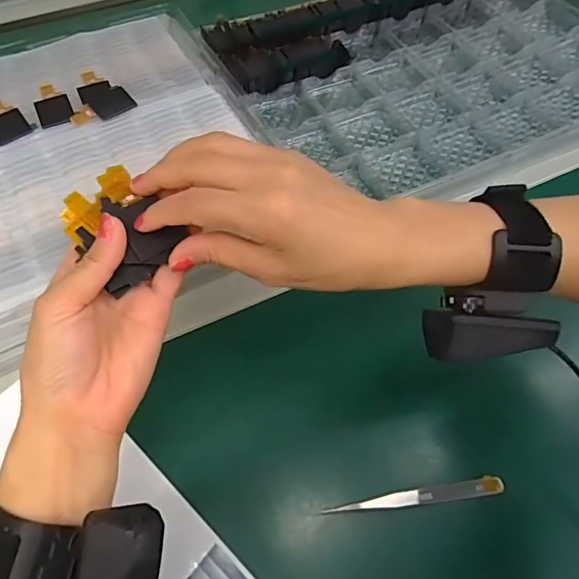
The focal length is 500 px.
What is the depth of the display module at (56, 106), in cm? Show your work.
Edge pixels: (46, 84), (59, 125)
Real size ≈ 3.5 cm
Size in the image = √((59 − 46)² + (125 − 84)²) = 43 px
Depth = focal length × real size ÷ size in the image = 500 × 3.5 ÷ 43 = 40.7 cm
